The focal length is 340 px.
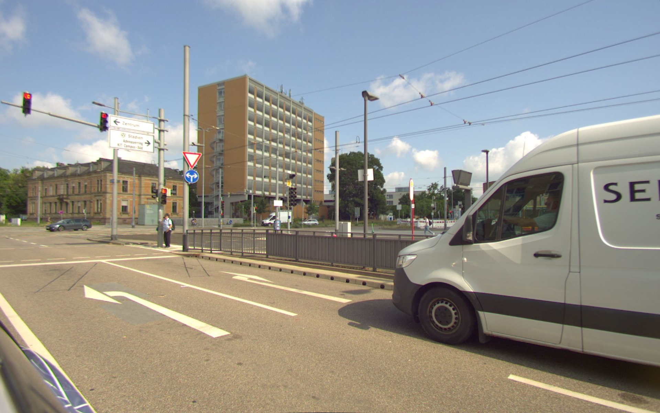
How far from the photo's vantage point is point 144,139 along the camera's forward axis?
50.1 ft

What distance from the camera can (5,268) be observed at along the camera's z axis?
9856 millimetres

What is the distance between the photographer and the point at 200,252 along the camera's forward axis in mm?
16140

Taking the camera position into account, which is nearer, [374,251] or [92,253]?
[374,251]

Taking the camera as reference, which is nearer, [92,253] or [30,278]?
[30,278]

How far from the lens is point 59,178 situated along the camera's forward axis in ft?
262

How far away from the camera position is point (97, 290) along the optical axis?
6.99 metres

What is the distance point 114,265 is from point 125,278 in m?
3.04

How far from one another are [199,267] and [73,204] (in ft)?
280

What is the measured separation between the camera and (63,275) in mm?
8827

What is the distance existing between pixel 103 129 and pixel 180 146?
312 cm

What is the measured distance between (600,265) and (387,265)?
5.25m

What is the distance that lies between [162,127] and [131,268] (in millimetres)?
7955

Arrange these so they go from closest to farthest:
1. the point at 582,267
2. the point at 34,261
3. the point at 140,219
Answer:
the point at 582,267 < the point at 34,261 < the point at 140,219

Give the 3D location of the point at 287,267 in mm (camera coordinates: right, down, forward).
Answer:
(-1131, 1823, 10411)

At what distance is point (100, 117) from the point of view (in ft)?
46.5

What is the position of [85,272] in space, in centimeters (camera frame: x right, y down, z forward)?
(-658, 179, 943)

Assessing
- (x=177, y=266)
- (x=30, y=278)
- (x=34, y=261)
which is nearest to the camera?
(x=30, y=278)

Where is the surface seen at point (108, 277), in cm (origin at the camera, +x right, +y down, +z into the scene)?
(-544, 177, 865)

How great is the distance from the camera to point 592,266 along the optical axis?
3336 millimetres

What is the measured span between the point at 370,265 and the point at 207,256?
775cm

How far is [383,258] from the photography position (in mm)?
8479

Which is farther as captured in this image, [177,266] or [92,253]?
[92,253]
